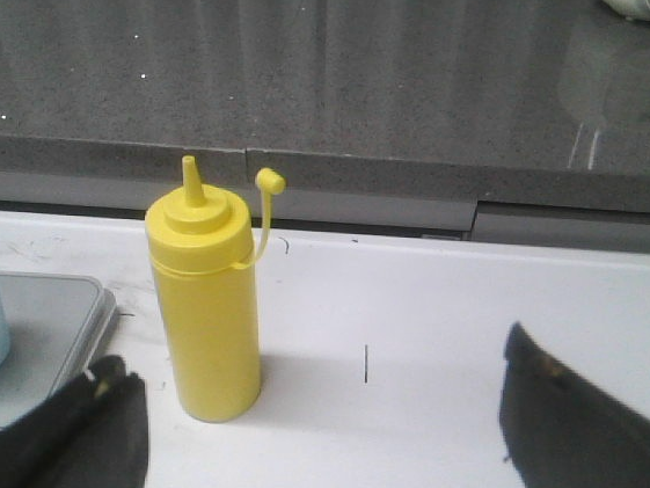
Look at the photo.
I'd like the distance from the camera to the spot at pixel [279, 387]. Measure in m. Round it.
Approx. 0.43 meters.
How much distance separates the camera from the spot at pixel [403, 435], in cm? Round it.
Approx. 41 centimeters.
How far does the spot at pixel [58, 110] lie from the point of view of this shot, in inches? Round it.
Approx. 23 inches.
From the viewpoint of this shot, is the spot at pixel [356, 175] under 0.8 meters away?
Yes.
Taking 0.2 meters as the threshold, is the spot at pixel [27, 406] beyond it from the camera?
Yes.
